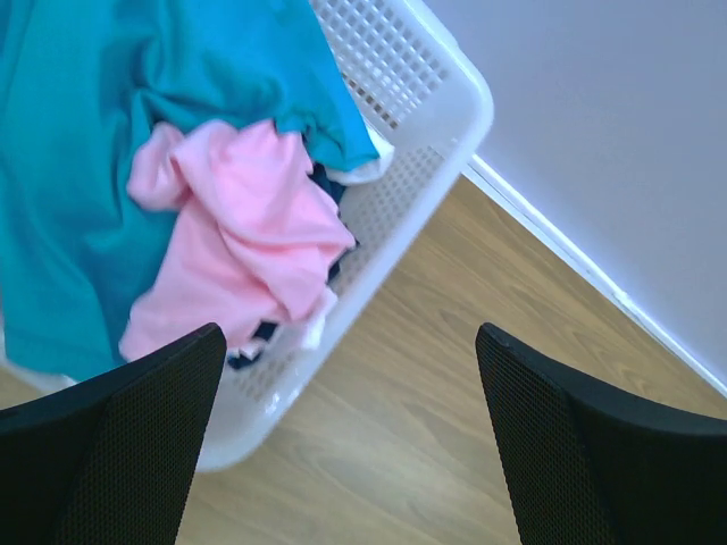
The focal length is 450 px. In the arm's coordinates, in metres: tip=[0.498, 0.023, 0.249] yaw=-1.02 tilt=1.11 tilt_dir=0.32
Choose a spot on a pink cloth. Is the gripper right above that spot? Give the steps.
Pink cloth: pixel (258, 237)
Spot straight below the gripper: (262, 346)
Error right in the picture ≈ -0.016 m
Error up in the picture ≈ 0.052 m
Picture right, in the arm's axes = (cos(yaw), sin(yaw)) = (cos(-1.02), sin(-1.02)) = (0.523, -0.852)
Picture up, in the arm's axes = (-sin(yaw), cos(yaw)) = (0.852, 0.523)
Move = error right × picture right + error up × picture up = -0.016 × (0.523, -0.852) + 0.052 × (0.852, 0.523) = (0.036, 0.041) m
New position = tip + move = (0.498, 0.023) + (0.036, 0.041) = (0.534, 0.064) m
Distance to move = √(0.036² + 0.041²) = 0.055 m
Lined up (within 0.02 m)? 0.055 ≥ 0.02, so no
